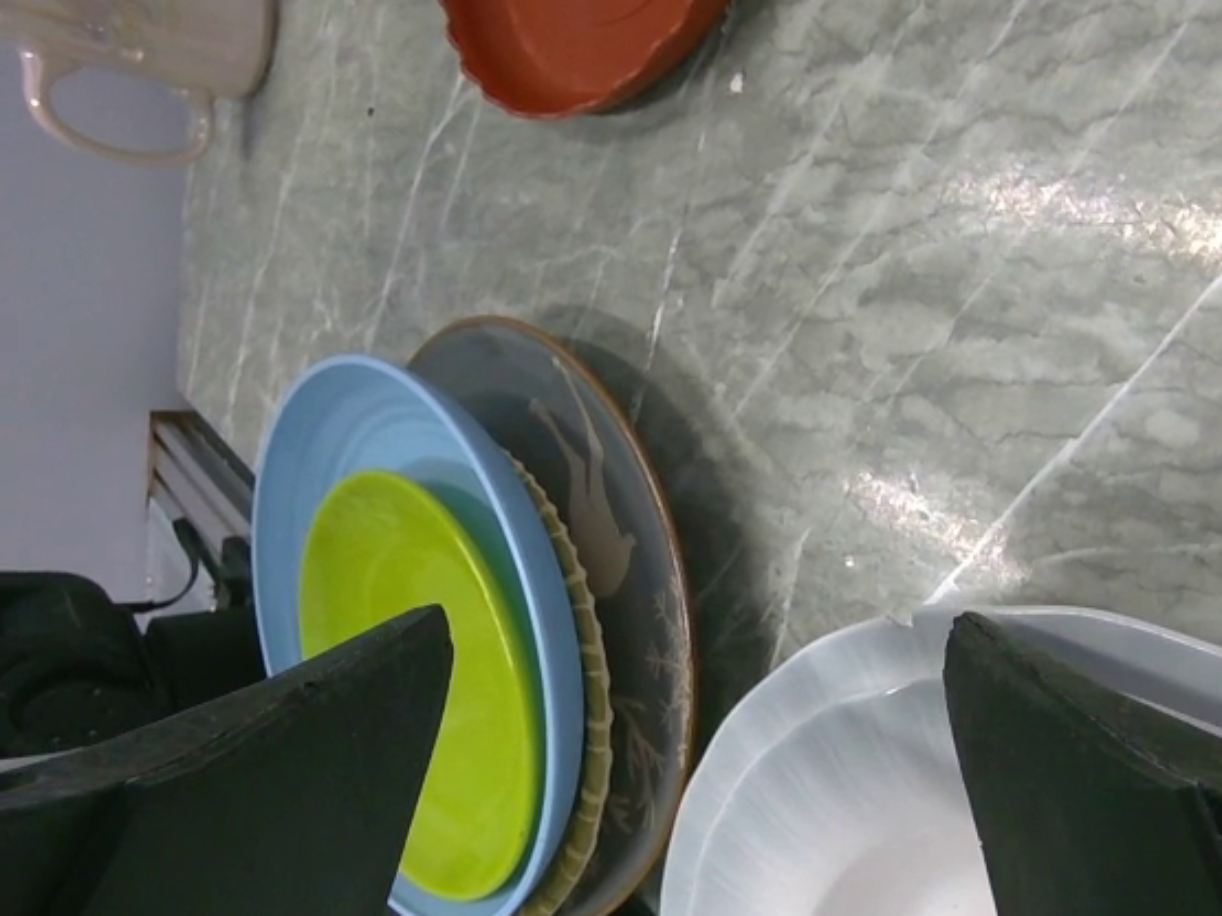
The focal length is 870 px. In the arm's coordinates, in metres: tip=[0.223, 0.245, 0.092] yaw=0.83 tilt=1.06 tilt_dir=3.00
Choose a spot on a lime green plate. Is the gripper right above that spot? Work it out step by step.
Lime green plate: at (388, 551)
Where the gripper would land: (945, 586)
Offset right in the image ≈ -0.191 m
Offset up in the image ≈ -0.003 m
Image right, in the arm's axes = (cos(yaw), sin(yaw)) = (cos(0.83), sin(0.83)) = (0.675, 0.738)
Image up, in the arm's axes = (-sin(yaw), cos(yaw)) = (-0.738, 0.675)
Move = offset right * image right + offset up * image up = -0.191 * (0.675, 0.738) + (-0.003) * (-0.738, 0.675) = (-0.127, -0.143) m
Target = tip + move = (0.223, 0.245) + (-0.127, -0.143) = (0.096, 0.102) m
Distance to move = sqrt((-0.127)^2 + (-0.143)^2) = 0.191 m
Lined up (within 0.02 m)? 0.191 >= 0.02, so no
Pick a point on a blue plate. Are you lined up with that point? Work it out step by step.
Blue plate: at (355, 417)
Where the gripper would land: (945, 586)
Offset right in the image ≈ -0.207 m
Offset up in the image ≈ 0.045 m
Image right, in the arm's axes = (cos(yaw), sin(yaw)) = (cos(0.83), sin(0.83)) = (0.675, 0.738)
Image up, in the arm's axes = (-sin(yaw), cos(yaw)) = (-0.738, 0.675)
Move = offset right * image right + offset up * image up = -0.207 * (0.675, 0.738) + 0.045 * (-0.738, 0.675) = (-0.173, -0.122) m
Target = tip + move = (0.223, 0.245) + (-0.173, -0.122) = (0.050, 0.123) m
Distance to move = sqrt((-0.173)^2 + (-0.122)^2) = 0.212 m
Lined up (within 0.02 m)? 0.212 >= 0.02, so no
